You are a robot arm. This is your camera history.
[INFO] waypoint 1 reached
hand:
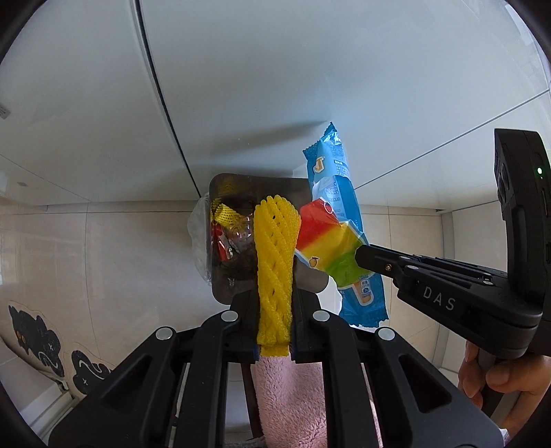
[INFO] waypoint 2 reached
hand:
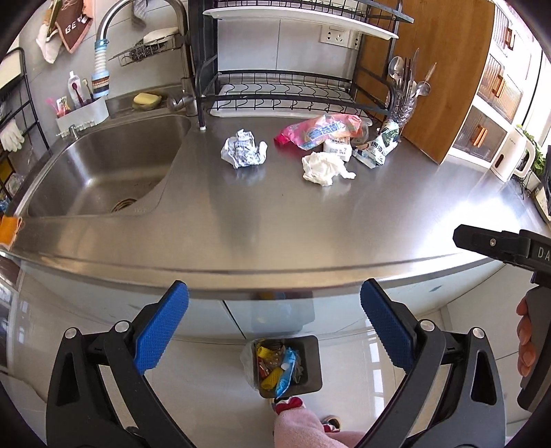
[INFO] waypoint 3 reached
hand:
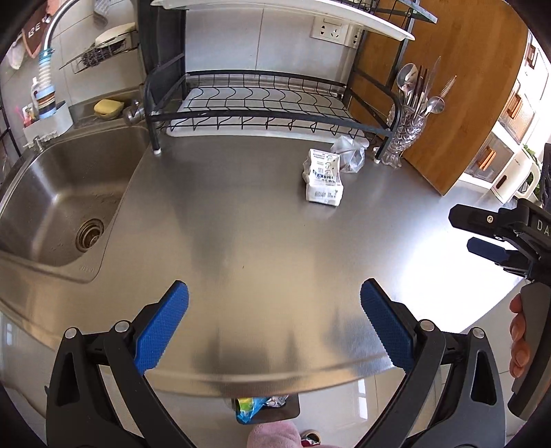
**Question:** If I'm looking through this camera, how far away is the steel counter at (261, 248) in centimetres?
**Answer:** From the lens, the steel counter at (261, 248) is about 22.8 centimetres away.

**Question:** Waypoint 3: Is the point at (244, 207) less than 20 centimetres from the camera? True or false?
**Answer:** false

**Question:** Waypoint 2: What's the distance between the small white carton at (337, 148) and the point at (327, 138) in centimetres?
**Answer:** The real-world distance between the small white carton at (337, 148) and the point at (327, 138) is approximately 2.5 centimetres.

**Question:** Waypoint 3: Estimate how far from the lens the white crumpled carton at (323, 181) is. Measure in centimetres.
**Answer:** The photo places the white crumpled carton at (323, 181) at a depth of 27.5 centimetres.

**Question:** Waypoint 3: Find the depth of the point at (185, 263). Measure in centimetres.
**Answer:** The estimated depth of the point at (185, 263) from the camera is 20.5 centimetres.

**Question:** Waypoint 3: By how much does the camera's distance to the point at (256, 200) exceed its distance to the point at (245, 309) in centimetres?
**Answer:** Seen from the camera, the point at (256, 200) lies further off than the point at (245, 309) by about 8.1 centimetres.

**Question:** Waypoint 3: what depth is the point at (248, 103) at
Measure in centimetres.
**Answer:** Along the camera's viewing axis, the point at (248, 103) is 35.8 centimetres out.

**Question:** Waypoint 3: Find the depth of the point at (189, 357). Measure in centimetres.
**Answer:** The point at (189, 357) appears at a camera distance of 15.1 centimetres.

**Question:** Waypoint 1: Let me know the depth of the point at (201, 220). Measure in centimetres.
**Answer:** The z-distance from the camera to the point at (201, 220) is 40.5 centimetres.

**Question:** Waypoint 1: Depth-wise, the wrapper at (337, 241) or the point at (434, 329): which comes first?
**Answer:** When the wrapper at (337, 241) and the point at (434, 329) are compared by distance to the camera, the closer is the wrapper at (337, 241).

